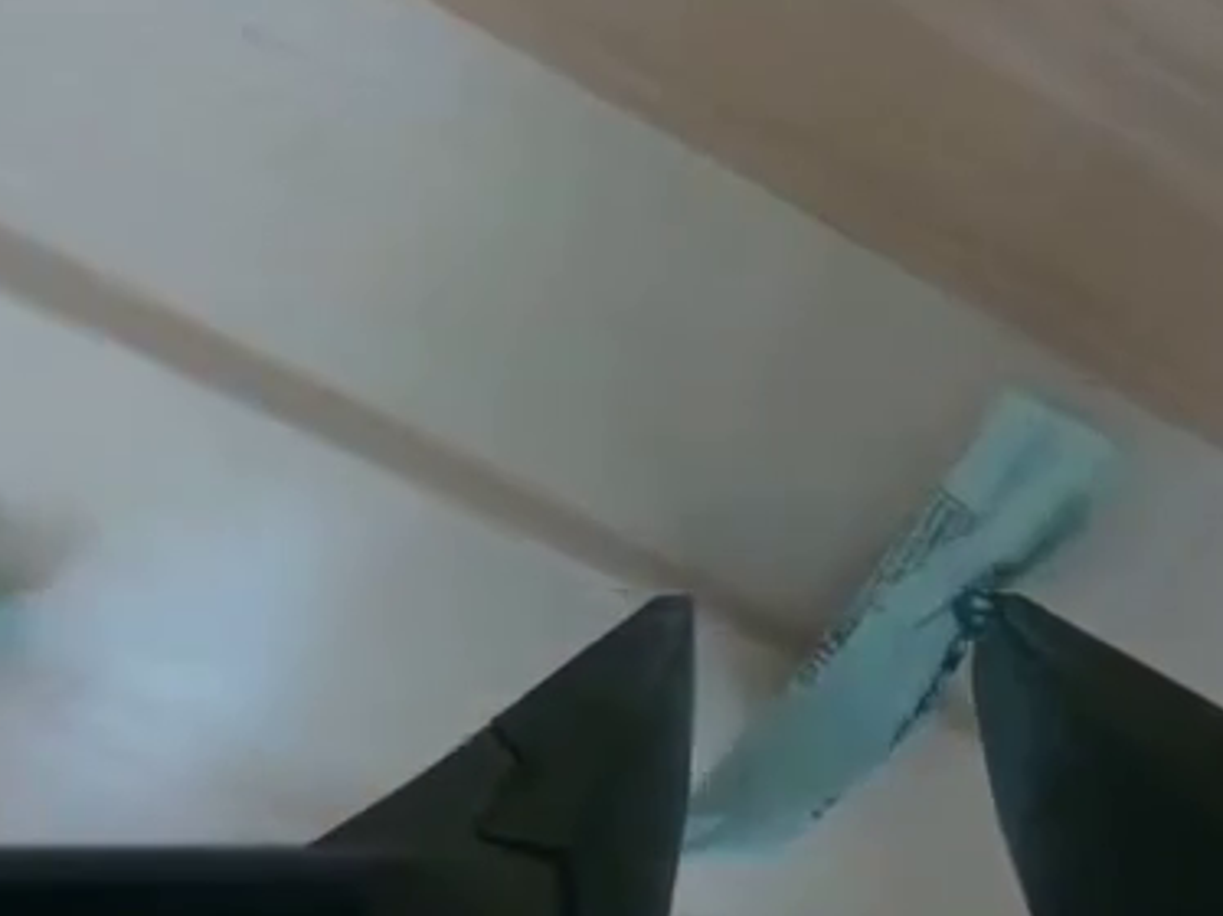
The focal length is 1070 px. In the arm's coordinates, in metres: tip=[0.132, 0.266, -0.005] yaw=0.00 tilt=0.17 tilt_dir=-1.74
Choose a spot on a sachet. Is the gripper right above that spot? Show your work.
Sachet: at (904, 616)
Spot straight below the gripper: (835, 580)
Error right in the image ≈ 0.007 m
Error up in the image ≈ -0.004 m
Image right, in the arm's axes = (cos(yaw), sin(yaw)) = (cos(0.00), sin(0.00)) = (1.000, 0.000)
Image up, in the arm's axes = (-sin(yaw), cos(yaw)) = (0.000, 1.000)
Move = error right · image right + error up · image up = 0.007 · (1.000, 0.000) + (-0.004) · (0.000, 1.000) = (0.007, -0.004) m
Target = tip + move = (0.132, 0.266) + (0.007, -0.004) = (0.139, 0.262) m
Distance to move = √(0.007² + (-0.004)²) = 0.008 m
Lined up (within 0.02 m)? 0.008 < 0.02, so yes
